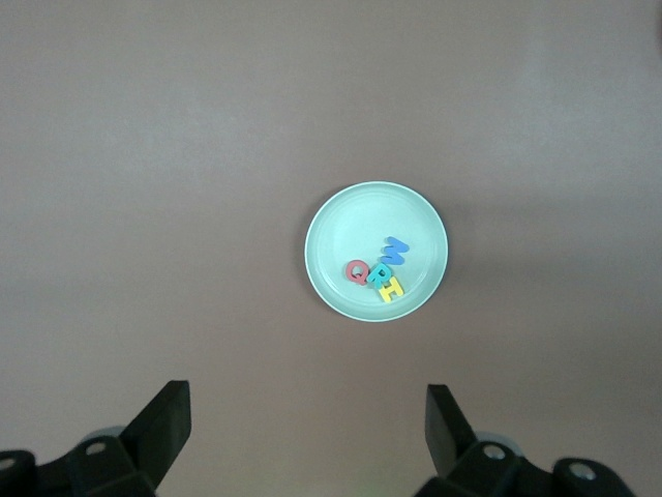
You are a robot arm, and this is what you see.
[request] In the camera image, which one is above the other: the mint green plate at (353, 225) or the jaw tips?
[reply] The mint green plate at (353, 225)
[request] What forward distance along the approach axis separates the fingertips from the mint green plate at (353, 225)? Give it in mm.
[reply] About 416 millimetres
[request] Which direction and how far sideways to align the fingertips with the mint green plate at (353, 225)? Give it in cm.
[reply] 3.7 centimetres right
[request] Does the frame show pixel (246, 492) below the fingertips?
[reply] Yes
